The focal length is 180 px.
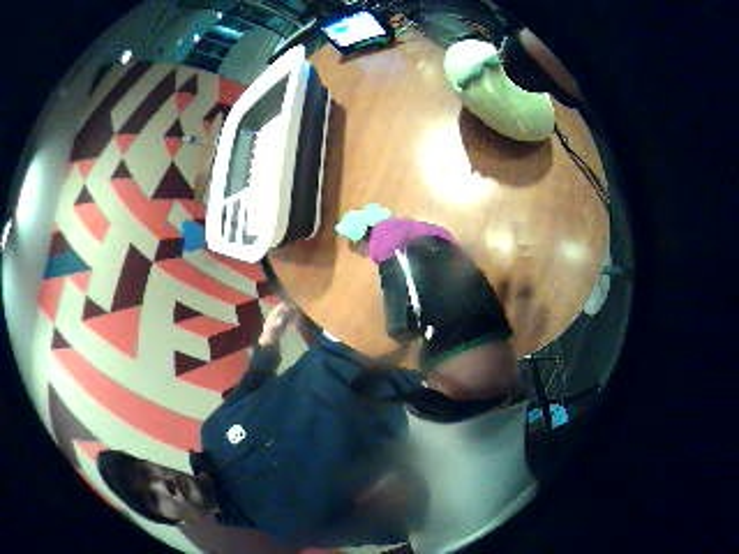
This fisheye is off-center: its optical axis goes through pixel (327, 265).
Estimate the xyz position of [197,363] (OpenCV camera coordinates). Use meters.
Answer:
(-0.912, 0.692, 0.966)

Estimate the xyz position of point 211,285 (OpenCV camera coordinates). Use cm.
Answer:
(-124.9, 21.6, 170.0)

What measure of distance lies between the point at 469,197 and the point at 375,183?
124mm

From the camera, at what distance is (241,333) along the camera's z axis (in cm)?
141.1

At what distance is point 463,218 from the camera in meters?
0.167

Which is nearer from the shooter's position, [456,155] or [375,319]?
[456,155]

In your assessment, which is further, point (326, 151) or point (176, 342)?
point (176, 342)

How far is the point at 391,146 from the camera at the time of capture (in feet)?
0.688

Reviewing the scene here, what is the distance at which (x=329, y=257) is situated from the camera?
0.973 ft

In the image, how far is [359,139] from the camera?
239 mm

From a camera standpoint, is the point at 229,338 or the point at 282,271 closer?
the point at 282,271

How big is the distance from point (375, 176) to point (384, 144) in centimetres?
5.1

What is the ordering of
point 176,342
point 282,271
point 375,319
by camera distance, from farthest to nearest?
point 176,342, point 282,271, point 375,319

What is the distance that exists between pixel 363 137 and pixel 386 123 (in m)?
0.041

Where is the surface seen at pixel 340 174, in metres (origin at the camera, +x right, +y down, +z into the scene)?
(0.020, -0.146, 0.267)

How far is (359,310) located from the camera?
0.265 metres

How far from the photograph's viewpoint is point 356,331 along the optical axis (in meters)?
0.268

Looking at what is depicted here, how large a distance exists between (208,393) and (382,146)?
1.408 meters

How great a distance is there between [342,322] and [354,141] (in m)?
0.291

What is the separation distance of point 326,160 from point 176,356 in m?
1.484

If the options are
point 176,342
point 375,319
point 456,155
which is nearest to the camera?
point 456,155

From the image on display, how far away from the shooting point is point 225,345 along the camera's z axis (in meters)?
1.233

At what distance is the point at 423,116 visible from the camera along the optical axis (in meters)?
0.174
